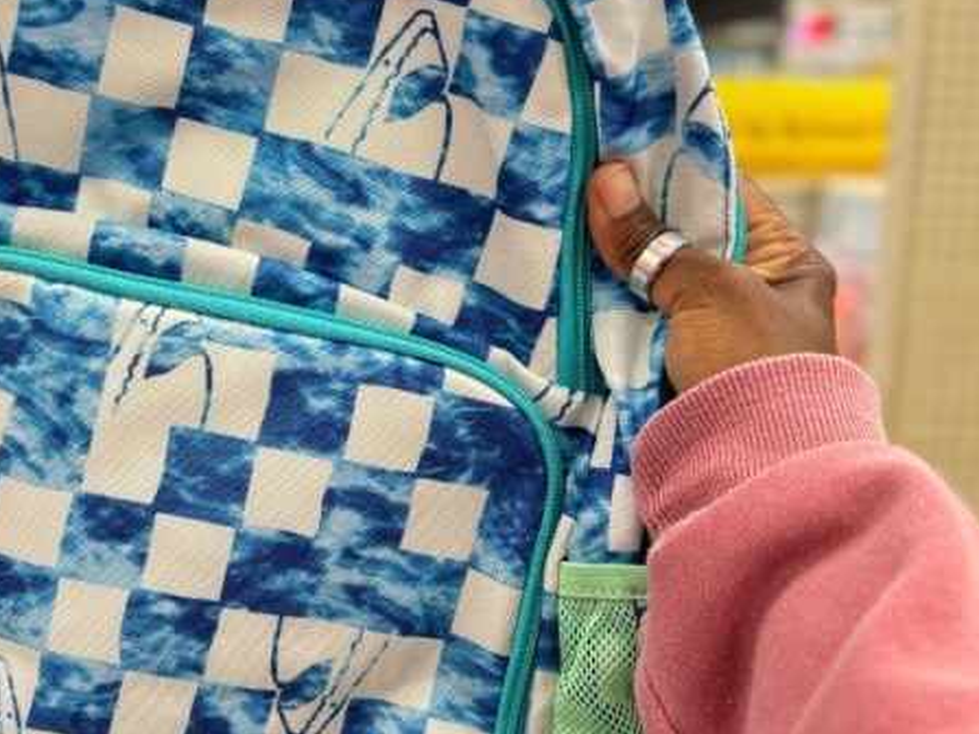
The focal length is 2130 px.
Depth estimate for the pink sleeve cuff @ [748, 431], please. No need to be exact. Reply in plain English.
24 inches.
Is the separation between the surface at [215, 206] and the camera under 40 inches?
Yes.
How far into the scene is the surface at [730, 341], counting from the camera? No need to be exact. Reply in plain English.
I'd estimate 25 inches.
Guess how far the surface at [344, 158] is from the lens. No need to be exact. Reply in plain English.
Maybe 27 inches.
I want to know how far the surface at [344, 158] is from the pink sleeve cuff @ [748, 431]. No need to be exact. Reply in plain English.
It comes to 6 inches.
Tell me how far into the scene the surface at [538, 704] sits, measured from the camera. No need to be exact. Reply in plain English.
Close to 27 inches.
